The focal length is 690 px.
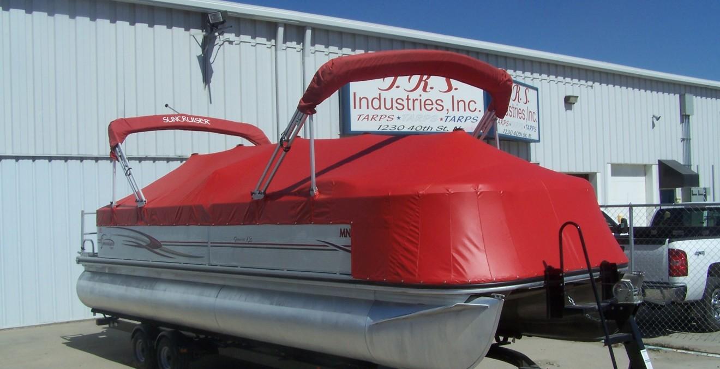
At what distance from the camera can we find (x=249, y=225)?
280 inches

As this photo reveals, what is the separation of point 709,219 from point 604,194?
9.36 metres

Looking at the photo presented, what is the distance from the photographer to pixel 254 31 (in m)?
14.5

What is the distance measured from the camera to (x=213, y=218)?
7.68m

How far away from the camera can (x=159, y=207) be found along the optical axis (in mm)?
8641

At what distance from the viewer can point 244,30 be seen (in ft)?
47.0

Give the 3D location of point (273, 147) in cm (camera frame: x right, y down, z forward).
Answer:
(-111, -48, 884)

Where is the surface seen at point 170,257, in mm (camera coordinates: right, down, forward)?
(-2295, 882, 8336)

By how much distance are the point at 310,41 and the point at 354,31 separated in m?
1.20

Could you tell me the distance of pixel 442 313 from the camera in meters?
5.22

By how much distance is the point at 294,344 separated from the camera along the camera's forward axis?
21.1 feet

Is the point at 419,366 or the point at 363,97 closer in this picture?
the point at 419,366

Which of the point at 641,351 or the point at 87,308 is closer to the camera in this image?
the point at 641,351

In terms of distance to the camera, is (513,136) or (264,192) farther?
(513,136)

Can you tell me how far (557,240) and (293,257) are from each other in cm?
242

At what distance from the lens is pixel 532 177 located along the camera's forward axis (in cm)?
612

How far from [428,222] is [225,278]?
2.83 meters

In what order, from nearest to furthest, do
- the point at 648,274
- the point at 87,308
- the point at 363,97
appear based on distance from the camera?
the point at 648,274 → the point at 87,308 → the point at 363,97

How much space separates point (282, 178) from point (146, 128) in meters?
3.57

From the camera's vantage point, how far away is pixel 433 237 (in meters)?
5.45

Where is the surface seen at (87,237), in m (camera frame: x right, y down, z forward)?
(-5.05, 0.97, 12.73)

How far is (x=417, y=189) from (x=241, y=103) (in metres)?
9.23

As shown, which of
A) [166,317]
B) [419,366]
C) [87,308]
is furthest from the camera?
[87,308]
